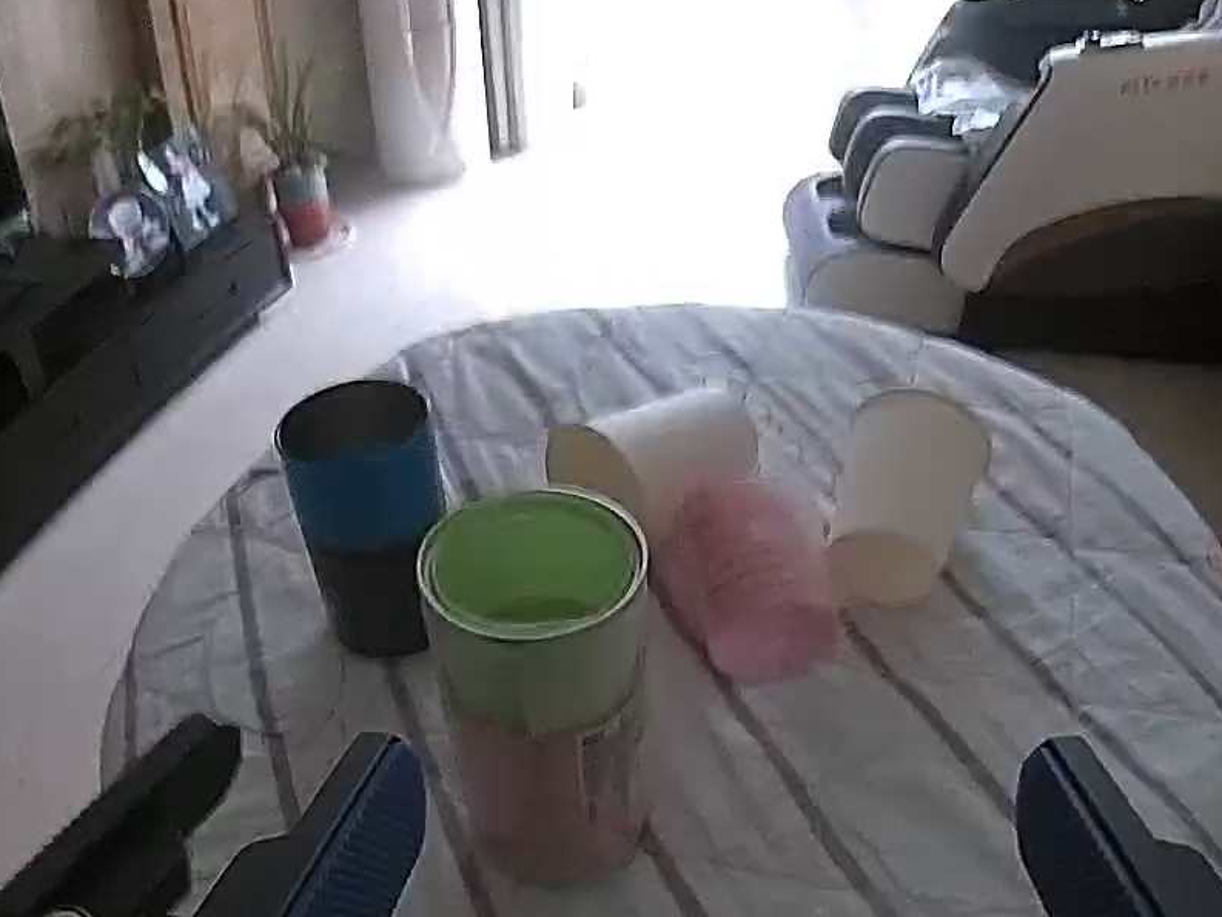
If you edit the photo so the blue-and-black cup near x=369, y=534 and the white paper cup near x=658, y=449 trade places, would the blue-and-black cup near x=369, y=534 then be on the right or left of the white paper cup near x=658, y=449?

Right.

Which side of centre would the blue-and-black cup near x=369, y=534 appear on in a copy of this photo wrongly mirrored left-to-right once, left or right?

Right.

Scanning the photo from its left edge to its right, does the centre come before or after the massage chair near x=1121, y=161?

Before.

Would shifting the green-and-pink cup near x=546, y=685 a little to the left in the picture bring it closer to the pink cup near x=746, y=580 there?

No.

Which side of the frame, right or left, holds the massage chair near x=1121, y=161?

Right.

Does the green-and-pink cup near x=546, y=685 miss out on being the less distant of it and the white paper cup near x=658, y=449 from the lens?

No.

